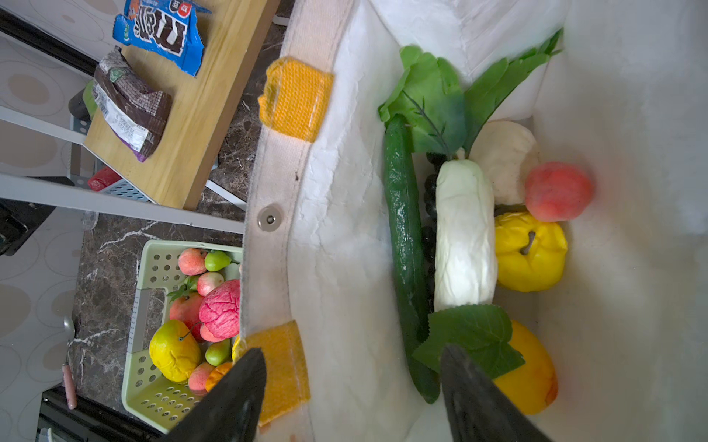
**Is the gripper going to be short of the cucumber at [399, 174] even after moving 10 centimeters in the direction it points?**
yes

**Suppose you drive the end effector forward by 4.7 centimeters. Would you still come up short of the yellow bell pepper?**
yes

**left or right for the cucumber**
right

**To have my jaws aim straight at the cucumber, which way in my camera view: up or down?**
up

